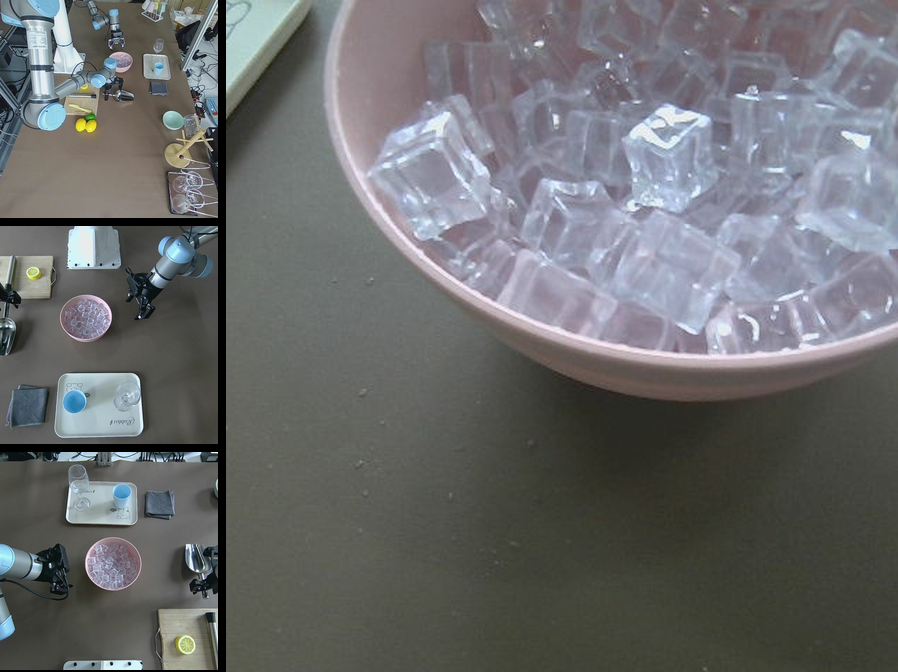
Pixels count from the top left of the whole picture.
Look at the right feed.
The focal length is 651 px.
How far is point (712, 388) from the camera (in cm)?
15.3
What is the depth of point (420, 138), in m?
0.171
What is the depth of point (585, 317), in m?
0.170
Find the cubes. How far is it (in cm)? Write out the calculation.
Location: (692, 184)
Edges: (627, 164), (713, 154)
Apparent span = sqrt((713 - 627)**2 + (164 - 154)**2) = 87 px
Physical span ~ 2.8 cm
Depth = focal length * physical span / apparent span = 651 * 2.8 / 87 = 21.0 cm
